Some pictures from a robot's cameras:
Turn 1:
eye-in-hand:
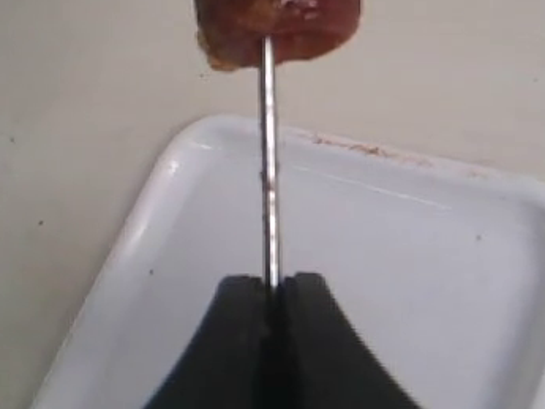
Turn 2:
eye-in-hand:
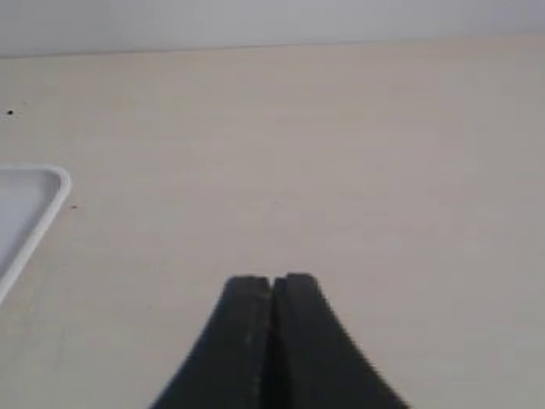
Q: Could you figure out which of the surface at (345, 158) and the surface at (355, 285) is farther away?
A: The surface at (345, 158)
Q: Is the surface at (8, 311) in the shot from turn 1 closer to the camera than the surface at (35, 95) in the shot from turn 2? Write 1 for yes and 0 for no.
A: 1
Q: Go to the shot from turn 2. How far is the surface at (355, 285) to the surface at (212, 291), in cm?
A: Roughly 7.6 centimetres
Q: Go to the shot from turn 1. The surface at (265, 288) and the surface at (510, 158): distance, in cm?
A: Roughly 17.4 centimetres
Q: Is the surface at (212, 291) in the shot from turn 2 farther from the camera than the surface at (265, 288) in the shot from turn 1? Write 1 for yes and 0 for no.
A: 1
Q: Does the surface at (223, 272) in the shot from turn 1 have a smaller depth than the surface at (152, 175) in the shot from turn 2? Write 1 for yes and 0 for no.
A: 1
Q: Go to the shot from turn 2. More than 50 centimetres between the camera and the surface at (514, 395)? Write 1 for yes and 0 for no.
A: 0
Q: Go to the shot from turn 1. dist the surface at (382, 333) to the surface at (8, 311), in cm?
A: Roughly 20.1 centimetres
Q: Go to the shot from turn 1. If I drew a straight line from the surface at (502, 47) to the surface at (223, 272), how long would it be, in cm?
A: Roughly 13.8 centimetres
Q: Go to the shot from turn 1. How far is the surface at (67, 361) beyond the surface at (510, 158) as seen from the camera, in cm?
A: Roughly 6.7 centimetres
